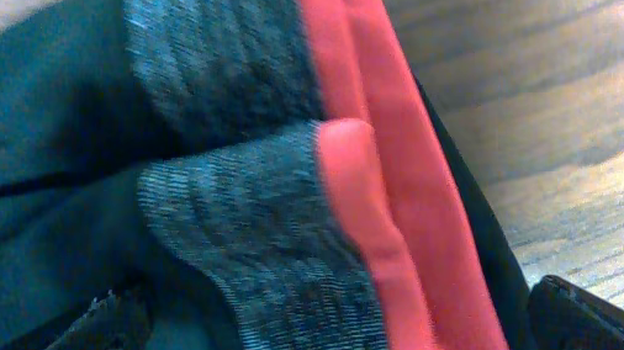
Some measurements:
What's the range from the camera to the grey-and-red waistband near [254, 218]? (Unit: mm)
roughly 83 millimeters
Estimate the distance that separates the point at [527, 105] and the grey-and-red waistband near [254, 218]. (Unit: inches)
roughly 3.3 inches
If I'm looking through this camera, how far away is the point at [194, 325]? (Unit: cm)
roughly 9.8 centimeters
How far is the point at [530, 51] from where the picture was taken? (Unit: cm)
roughly 11.0 centimeters
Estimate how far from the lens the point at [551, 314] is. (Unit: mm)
roughly 83 millimeters
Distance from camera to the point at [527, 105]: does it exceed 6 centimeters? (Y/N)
Y
